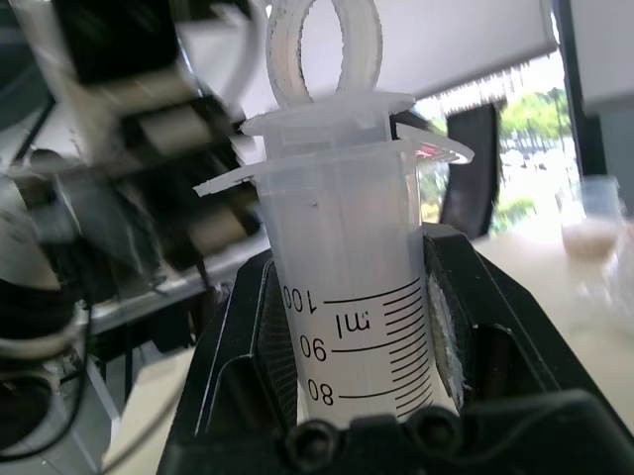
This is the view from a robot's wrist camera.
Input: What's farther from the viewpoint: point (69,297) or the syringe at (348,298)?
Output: Looks like point (69,297).
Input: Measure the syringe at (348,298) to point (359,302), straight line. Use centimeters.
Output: About 0.2cm.
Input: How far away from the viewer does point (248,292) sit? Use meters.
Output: Its depth is about 0.077m.
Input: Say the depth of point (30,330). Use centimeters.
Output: Somewhere near 22.4cm.
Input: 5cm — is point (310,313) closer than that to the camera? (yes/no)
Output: no
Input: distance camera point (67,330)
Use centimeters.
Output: Estimated at 24.4cm.
